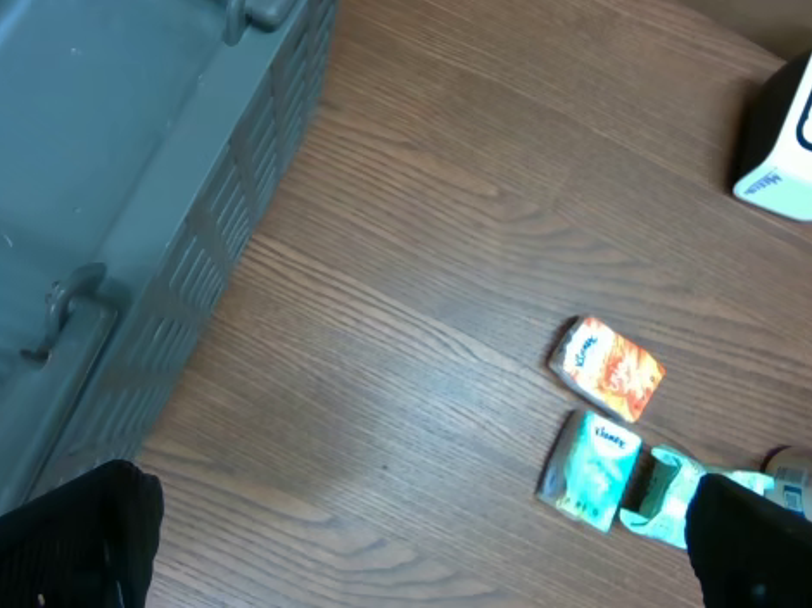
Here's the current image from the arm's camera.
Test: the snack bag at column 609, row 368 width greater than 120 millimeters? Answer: No.
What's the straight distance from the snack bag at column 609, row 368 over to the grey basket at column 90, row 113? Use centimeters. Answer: 42.0 centimeters.
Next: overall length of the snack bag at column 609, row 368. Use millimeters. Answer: 77 millimeters.
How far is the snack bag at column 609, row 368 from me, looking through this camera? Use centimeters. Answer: 42.2 centimeters.
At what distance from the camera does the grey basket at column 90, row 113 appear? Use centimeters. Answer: 39.5 centimeters.
